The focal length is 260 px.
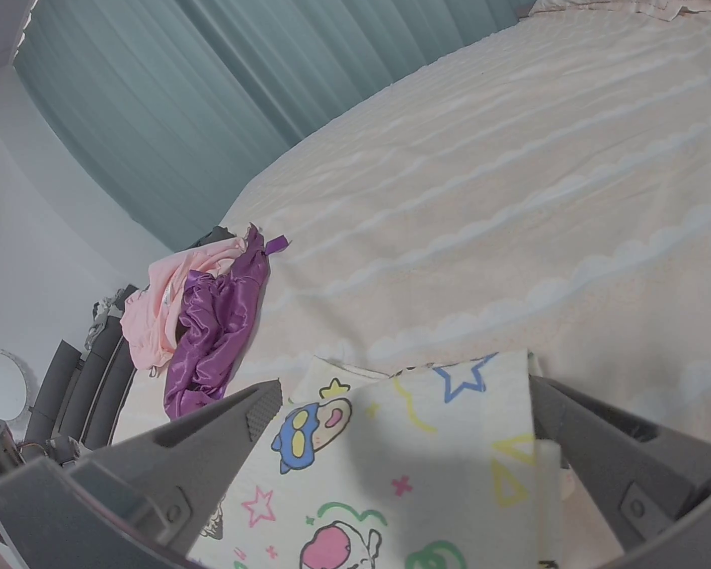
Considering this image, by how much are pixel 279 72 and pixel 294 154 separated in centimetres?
58.4

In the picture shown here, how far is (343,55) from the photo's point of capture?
100.5cm

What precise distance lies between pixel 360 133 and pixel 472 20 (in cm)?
107.1

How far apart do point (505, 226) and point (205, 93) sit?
171.2cm

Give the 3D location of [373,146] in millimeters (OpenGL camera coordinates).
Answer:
(28, 255, -442)

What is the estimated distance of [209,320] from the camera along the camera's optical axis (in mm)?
307

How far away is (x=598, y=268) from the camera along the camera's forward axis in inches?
4.21

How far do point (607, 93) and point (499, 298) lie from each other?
28.8 cm

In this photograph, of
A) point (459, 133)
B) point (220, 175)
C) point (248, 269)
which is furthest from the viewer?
point (220, 175)

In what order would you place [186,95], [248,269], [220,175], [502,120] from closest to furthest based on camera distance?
[502,120], [248,269], [186,95], [220,175]

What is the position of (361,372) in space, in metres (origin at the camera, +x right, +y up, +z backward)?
(0.003, -0.059, -0.174)

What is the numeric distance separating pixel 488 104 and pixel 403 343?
35.3 centimetres

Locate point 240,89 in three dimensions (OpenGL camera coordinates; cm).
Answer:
(-66.2, 102.0, -114.3)

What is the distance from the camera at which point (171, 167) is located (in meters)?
1.499

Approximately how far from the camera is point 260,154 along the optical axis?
1434 millimetres

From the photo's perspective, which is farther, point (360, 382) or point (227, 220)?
point (227, 220)

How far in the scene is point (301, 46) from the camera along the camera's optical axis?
0.978 meters

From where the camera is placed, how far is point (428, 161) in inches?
11.34

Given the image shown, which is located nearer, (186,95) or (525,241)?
(525,241)

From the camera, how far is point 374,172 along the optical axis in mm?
360

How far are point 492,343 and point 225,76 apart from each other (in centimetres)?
167.6

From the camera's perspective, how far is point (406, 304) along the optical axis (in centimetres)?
18.8

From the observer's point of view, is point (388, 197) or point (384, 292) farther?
point (388, 197)
